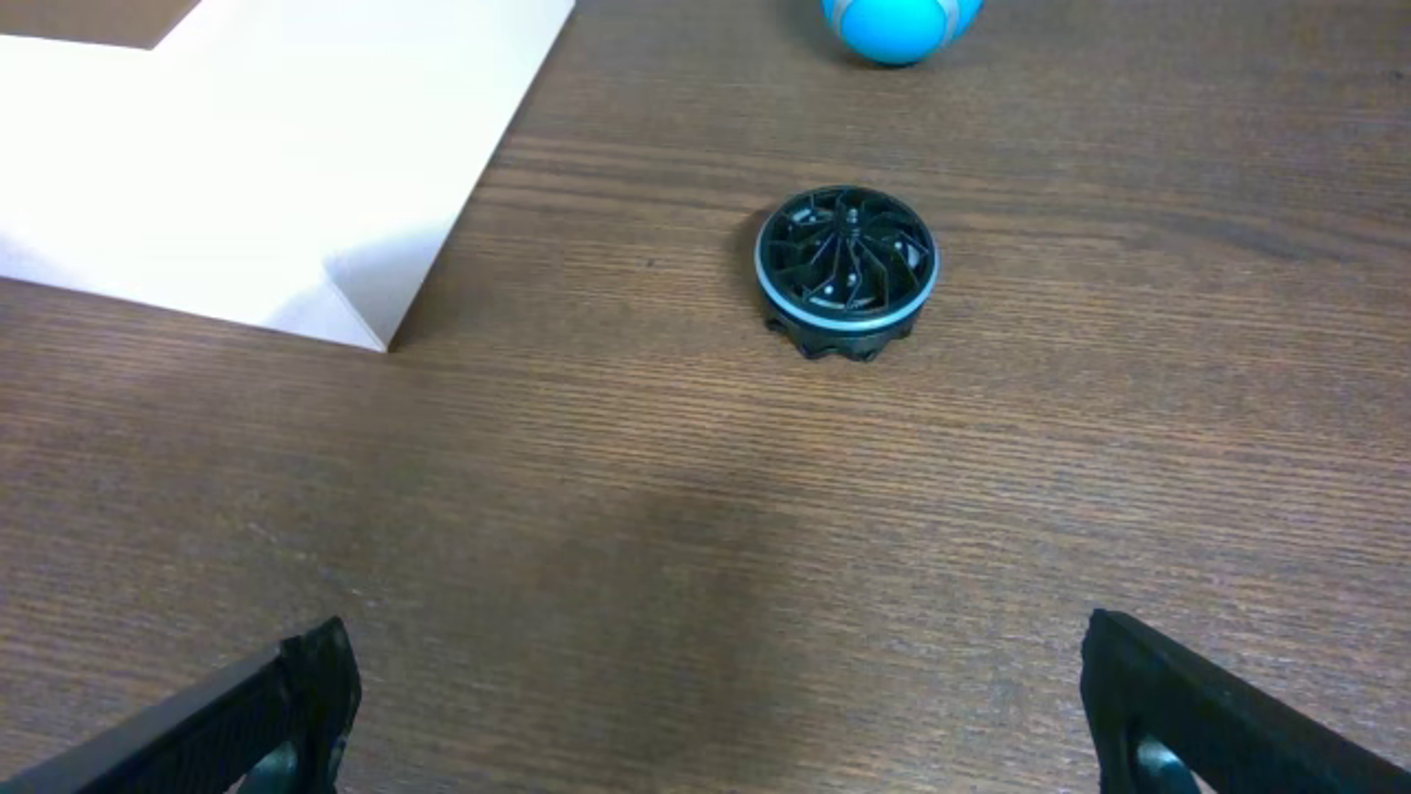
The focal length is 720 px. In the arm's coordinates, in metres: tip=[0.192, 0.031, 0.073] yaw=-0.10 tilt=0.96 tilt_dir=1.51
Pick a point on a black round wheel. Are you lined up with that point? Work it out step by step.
Black round wheel: pixel (849, 270)
Where the gripper would land if it went straight down: (720, 725)
Gap right in the image ≈ 0.039 m
Gap up in the image ≈ 0.116 m
Image right, in the arm's axes = (cos(yaw), sin(yaw)) = (cos(-0.10), sin(-0.10)) = (0.995, -0.100)
Image up, in the arm's axes = (-sin(yaw), cos(yaw)) = (0.100, 0.995)
Move = gap right · image right + gap up · image up = 0.039 · (0.995, -0.100) + 0.116 · (0.100, 0.995) = (0.050, 0.112) m
New position = tip + move = (0.192, 0.031) + (0.050, 0.112) = (0.242, 0.143) m
Length of the move = √(0.050² + 0.112²) = 0.123 m
Lined up (within 0.02 m)? 0.123 ≥ 0.02, so no
